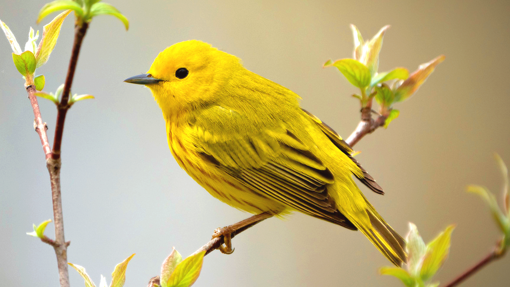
**Does the width of the pale green leaf cluster at 380,80 exceed 8 centimetres? (Y/N)**
N

